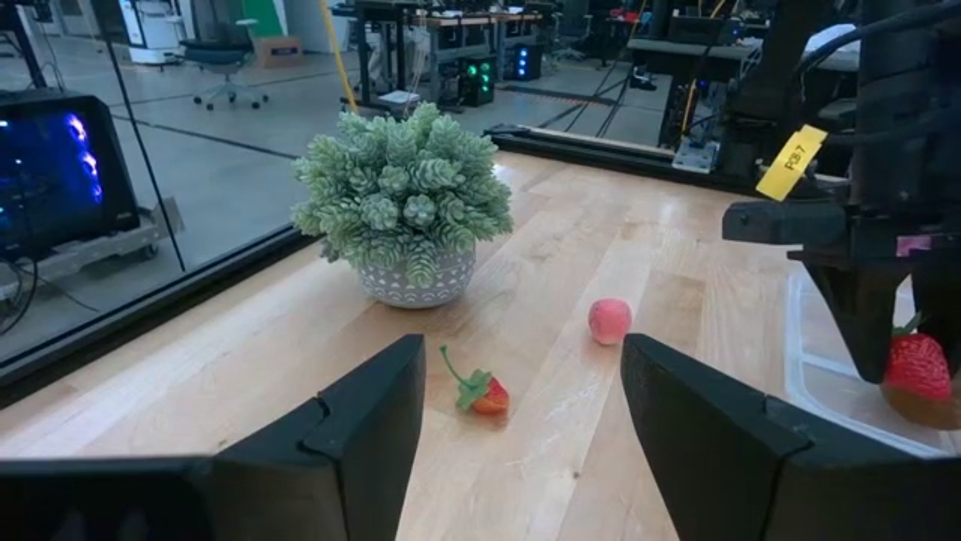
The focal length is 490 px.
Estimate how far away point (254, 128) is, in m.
3.506
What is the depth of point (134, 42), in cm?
430.1
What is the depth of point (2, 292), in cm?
162.6
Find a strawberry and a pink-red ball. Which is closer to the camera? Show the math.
Strawberry: at (485, 397), depth ≈ 27.7 cm
Pink-red ball: at (608, 317), depth ≈ 33.9 cm
Compare the depths: 27.7 < 33.9
Closer to the camera: strawberry
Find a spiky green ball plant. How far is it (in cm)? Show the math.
Position in the image: (409, 194)
Edge pixels: (293, 210), (505, 186)
Size in pixels = sqrt((505 - 293)^2 + (210 - 186)^2) = 213 px
Actual size ≈ 14.5 cm
Distance from the camera = focal length * actual size / size in pixels = 490 * 14.5 / 213 = 33.4 cm
